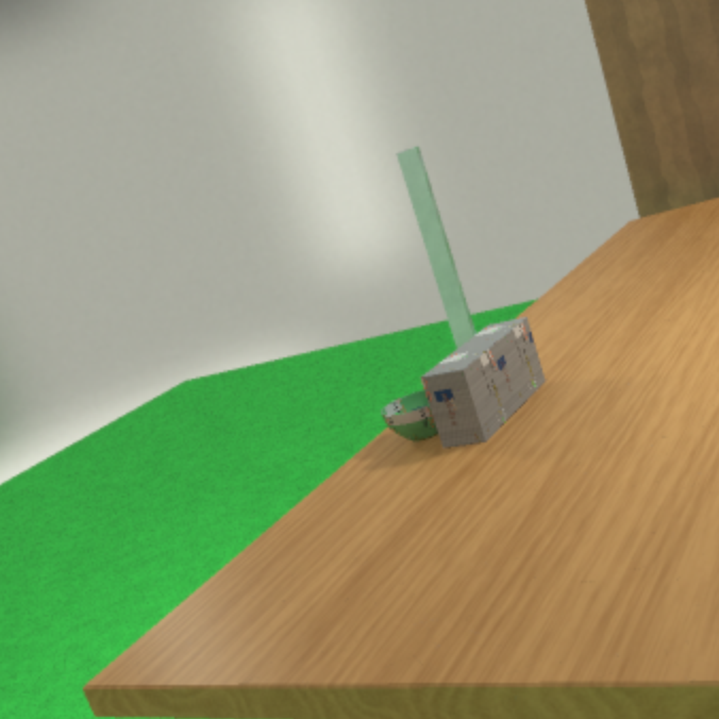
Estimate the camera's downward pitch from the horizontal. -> Approx. 10 degrees.
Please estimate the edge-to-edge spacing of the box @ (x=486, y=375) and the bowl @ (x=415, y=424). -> Approx. 0.8cm.
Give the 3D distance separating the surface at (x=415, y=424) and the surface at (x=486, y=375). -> Approx. 9.7cm.
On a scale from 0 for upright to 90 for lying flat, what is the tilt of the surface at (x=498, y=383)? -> Approx. 0 degrees.
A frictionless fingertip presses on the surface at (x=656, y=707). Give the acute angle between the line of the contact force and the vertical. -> Approx. 90 degrees.
